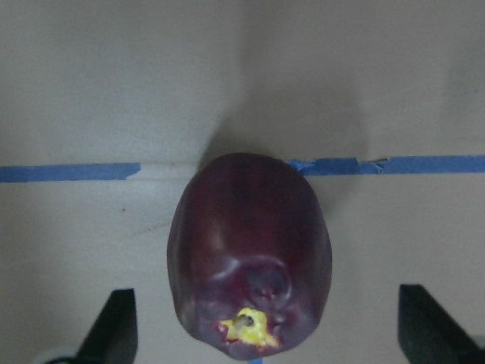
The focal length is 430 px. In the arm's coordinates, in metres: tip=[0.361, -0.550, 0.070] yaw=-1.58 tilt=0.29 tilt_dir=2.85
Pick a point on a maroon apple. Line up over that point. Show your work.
Maroon apple: at (250, 252)
Going straight down, the gripper lands at: (264, 296)
Gap right in the image ≈ -0.005 m
Gap up in the image ≈ 0.016 m
Image right, in the arm's axes = (cos(yaw), sin(yaw)) = (cos(-1.58), sin(-1.58)) = (-0.009, -1.000)
Image up, in the arm's axes = (-sin(yaw), cos(yaw)) = (1.000, -0.009)
Move = gap right × image right + gap up × image up = -0.005 × (-0.009, -1.000) + 0.016 × (1.000, -0.009) = (0.016, 0.005) m
Target = tip + move = (0.361, -0.550) + (0.016, 0.005) = (0.377, -0.545) m
Length of the move = √(0.016² + 0.005²) = 0.017 m
Lined up already (within 0.02 m)? 0.017 < 0.02, so yes
